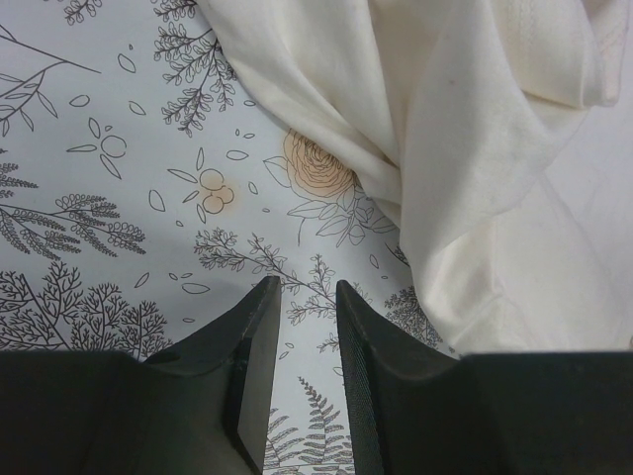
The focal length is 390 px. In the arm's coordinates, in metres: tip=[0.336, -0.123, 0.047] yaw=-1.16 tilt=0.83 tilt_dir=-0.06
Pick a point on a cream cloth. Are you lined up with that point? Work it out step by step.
Cream cloth: at (447, 101)
Going straight down, the gripper lands at: (278, 272)
Offset right in the picture ≈ 0.037 m
Offset up in the picture ≈ 0.067 m
Picture right, in the arm's axes = (cos(yaw), sin(yaw)) = (cos(-1.16), sin(-1.16)) = (0.399, -0.917)
Picture up, in the arm's axes = (-sin(yaw), cos(yaw)) = (0.917, 0.399)
Move = offset right × picture right + offset up × picture up = 0.037 × (0.399, -0.917) + 0.067 × (0.917, 0.399) = (0.076, -0.007) m
Goal = tip + move = (0.336, -0.123) + (0.076, -0.007) = (0.412, -0.130) m
Length of the move = √(0.076² + (-0.007)²) = 0.076 m
Lined up (within 0.02 m)? 0.076 ≥ 0.02, so no
